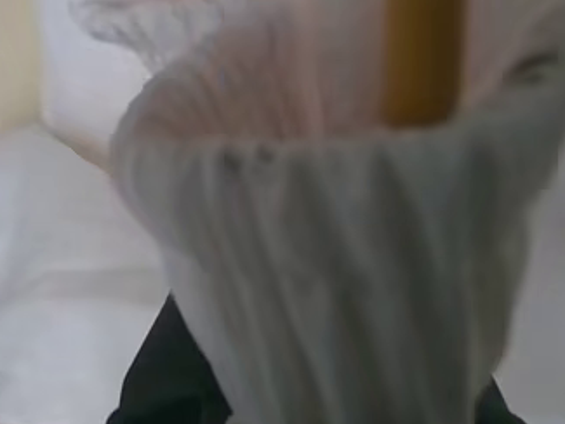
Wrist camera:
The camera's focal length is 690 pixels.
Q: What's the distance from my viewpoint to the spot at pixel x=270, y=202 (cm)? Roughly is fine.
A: 7 cm
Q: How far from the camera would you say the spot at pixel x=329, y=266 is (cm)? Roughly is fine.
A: 7 cm
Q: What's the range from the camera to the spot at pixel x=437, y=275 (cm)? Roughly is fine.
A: 7 cm
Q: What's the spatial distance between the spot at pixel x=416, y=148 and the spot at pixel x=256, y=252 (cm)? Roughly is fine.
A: 2 cm
